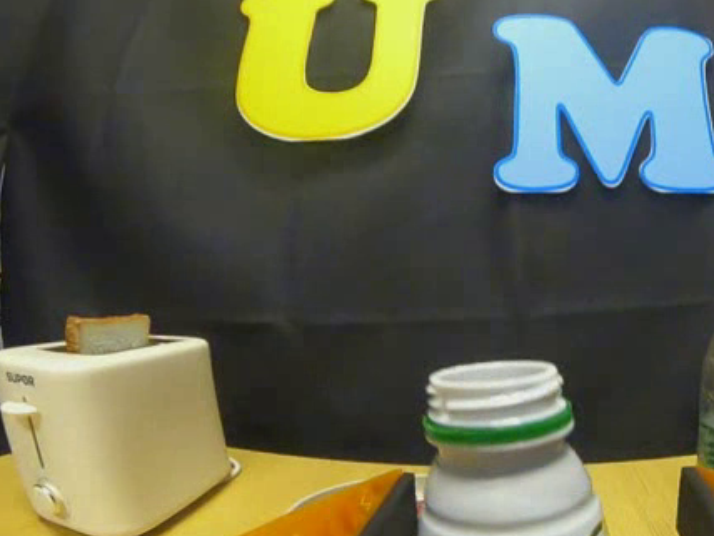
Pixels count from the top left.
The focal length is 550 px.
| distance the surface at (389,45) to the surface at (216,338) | 20 in. |
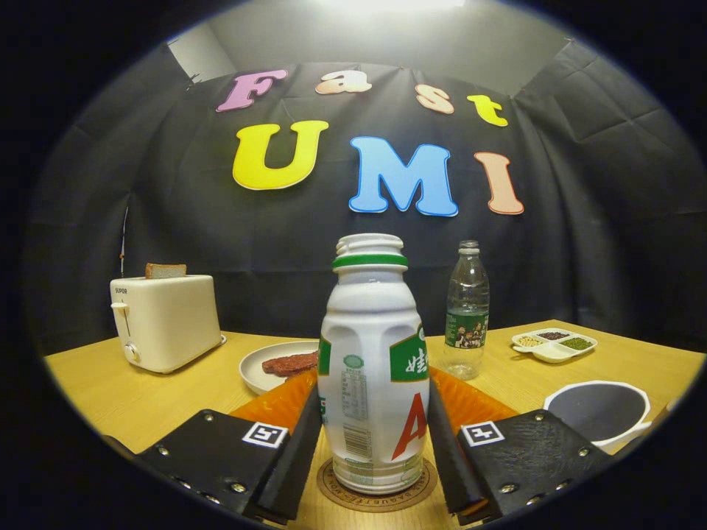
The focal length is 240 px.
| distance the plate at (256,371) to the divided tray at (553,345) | 20 in. |
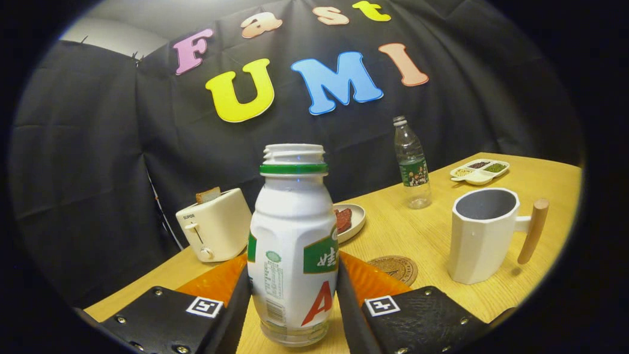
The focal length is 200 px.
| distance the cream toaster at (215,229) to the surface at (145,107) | 36 in. |
